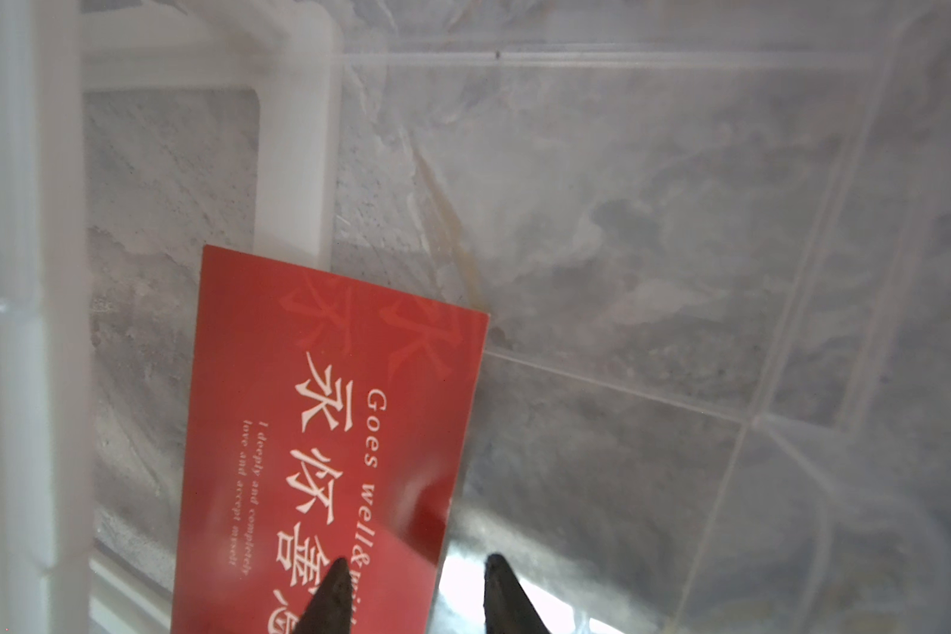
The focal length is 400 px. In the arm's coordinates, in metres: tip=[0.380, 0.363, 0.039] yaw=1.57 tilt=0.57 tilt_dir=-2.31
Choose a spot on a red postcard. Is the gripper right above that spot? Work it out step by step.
Red postcard: at (318, 433)
Going straight down, the gripper lands at: (460, 531)
Error right in the picture ≈ -0.041 m
Error up in the picture ≈ 0.026 m
Picture right, in the arm's axes = (cos(yaw), sin(yaw)) = (cos(1.57), sin(1.57)) = (0.001, 1.000)
Picture up, in the arm's axes = (-sin(yaw), cos(yaw)) = (-1.000, 0.001)
Move = error right × picture right + error up × picture up = -0.041 × (0.001, 1.000) + 0.026 × (-1.000, 0.001) = (-0.026, -0.041) m
Goal = tip + move = (0.380, 0.363) + (-0.026, -0.041) = (0.354, 0.322) m
Length of the move = √((-0.026)² + (-0.041)²) = 0.049 m
Lined up (within 0.02 m)? 0.049 ≥ 0.02, so no
